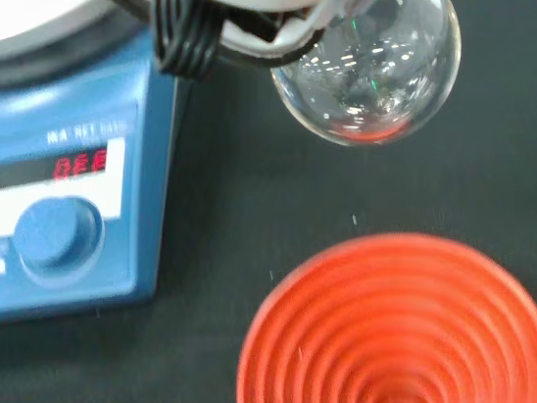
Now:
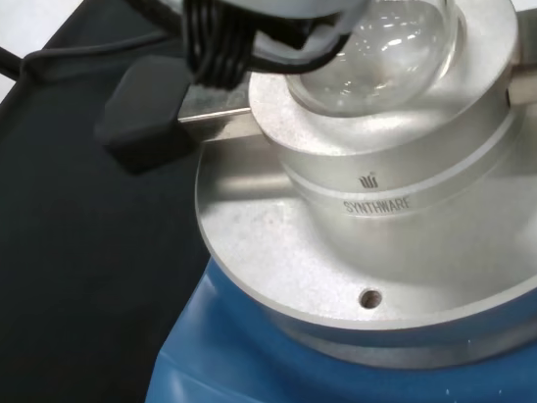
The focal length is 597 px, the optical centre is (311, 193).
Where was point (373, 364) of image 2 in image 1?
[9, 79]
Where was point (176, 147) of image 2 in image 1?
out of view
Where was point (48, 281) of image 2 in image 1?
out of view
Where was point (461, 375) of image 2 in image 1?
[56, 82]
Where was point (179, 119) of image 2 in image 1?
out of view
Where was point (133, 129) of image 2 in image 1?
out of view
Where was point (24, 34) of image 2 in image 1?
out of view
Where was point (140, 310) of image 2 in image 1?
out of view
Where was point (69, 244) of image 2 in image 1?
out of view
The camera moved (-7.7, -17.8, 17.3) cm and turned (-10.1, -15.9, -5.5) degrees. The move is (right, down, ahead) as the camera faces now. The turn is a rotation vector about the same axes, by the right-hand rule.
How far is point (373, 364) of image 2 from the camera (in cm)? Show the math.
Match in image 1: (9, 79)
Lens distortion: small
Corrected for the turn = (9, 79) rotated by (10.1, 15.9, 5.5) degrees = (202, -39)
Shift in y = -39 - 364 = -403 px
Pixels from centre = -39 - 193 = -232 px
Depth = (focal length * move down - pixels from centre * move ahead) / shift = (597 * (-17.8) - (-232) * 17.3) / (-403) = (-10626.6 - (-4013.6)) / (-403) = -6613 / (-403) = 16.4 cm
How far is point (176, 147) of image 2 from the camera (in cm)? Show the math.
Match in image 1: out of view, so can't triangulate
Depth by eye ~ 19.5 cm
